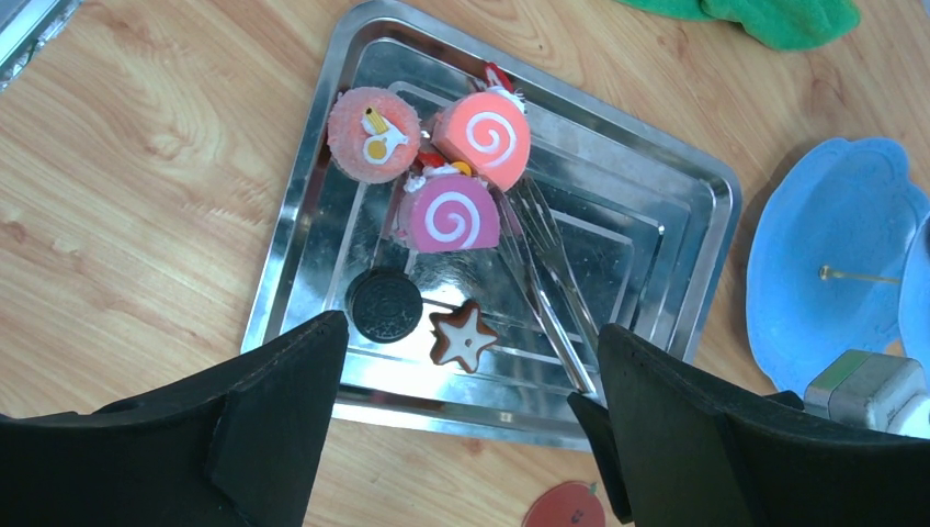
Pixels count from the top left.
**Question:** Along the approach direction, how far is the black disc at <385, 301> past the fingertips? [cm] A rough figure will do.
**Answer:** 10 centimetres

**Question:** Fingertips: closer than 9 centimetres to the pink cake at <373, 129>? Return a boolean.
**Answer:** false

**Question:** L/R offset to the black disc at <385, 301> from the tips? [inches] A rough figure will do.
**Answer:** left 2 inches

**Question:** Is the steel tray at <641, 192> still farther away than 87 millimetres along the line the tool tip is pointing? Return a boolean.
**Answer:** true

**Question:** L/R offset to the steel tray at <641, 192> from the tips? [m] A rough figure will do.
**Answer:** right 0.13 metres

